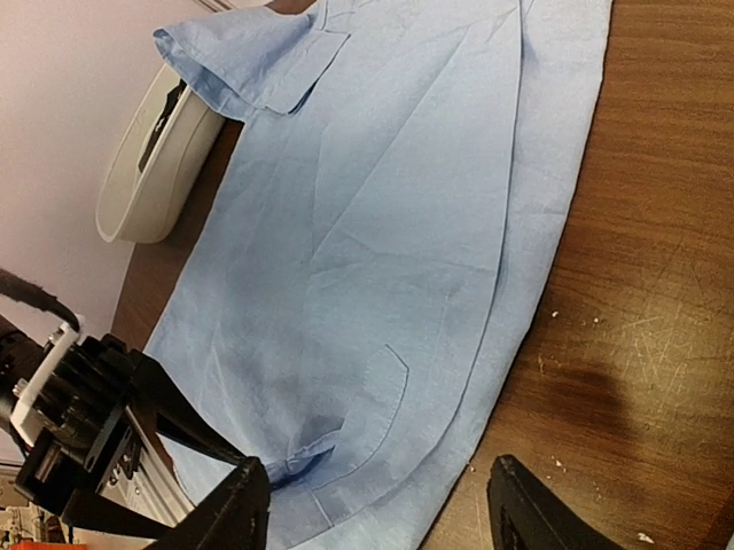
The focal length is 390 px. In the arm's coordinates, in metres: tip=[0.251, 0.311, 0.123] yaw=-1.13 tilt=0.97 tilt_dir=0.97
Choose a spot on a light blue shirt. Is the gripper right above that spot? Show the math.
Light blue shirt: pixel (345, 321)
Where the gripper would land: (510, 443)
Error right in the image ≈ -0.100 m
Error up in the image ≈ 0.080 m
Image right, in the arm's axes = (cos(yaw), sin(yaw)) = (cos(-1.13), sin(-1.13)) = (0.427, -0.904)
Image up, in the arm's axes = (-sin(yaw), cos(yaw)) = (0.904, 0.427)
Move = error right × image right + error up × image up = -0.100 × (0.427, -0.904) + 0.080 × (0.904, 0.427) = (0.030, 0.125) m
Goal = tip + move = (0.251, 0.311) + (0.030, 0.125) = (0.281, 0.436) m
Length of the move = √(0.030² + 0.125²) = 0.129 m
Lined up (within 0.02 m)? 0.129 ≥ 0.02, so no
